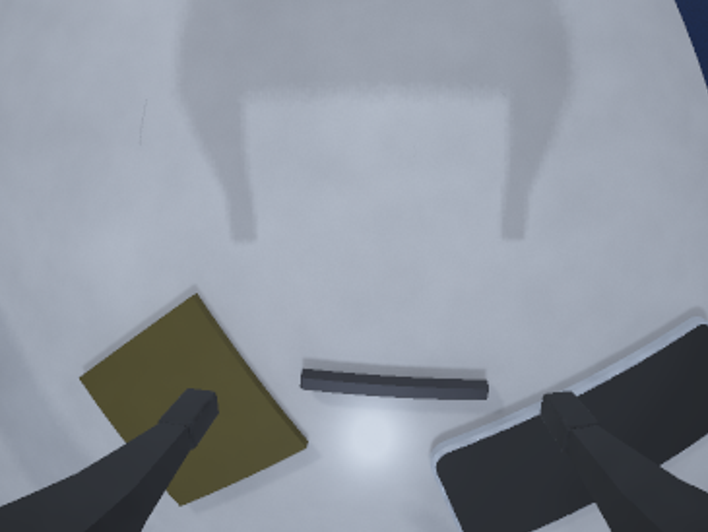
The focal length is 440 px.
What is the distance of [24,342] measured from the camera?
0.184m

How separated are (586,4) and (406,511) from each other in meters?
0.241

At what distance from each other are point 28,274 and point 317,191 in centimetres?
15.1

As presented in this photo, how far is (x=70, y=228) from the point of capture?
0.172 m

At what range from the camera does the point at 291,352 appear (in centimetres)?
17.6

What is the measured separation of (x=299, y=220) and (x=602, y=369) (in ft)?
0.472

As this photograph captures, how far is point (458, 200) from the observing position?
0.163 m

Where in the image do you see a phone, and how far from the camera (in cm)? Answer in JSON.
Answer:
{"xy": [538, 480], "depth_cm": 17.3}

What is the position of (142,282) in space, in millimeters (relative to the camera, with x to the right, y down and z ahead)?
(-90, 9, 174)

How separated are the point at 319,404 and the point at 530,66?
16.2cm

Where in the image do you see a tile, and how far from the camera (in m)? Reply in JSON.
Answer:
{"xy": [202, 364], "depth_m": 0.172}

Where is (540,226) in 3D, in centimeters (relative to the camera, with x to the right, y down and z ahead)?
(7.3, -1.4, 16.3)

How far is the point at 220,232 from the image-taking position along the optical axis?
169 mm

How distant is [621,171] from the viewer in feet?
0.518

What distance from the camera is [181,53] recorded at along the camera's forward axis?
6.22 inches

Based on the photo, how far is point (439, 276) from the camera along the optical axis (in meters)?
0.168
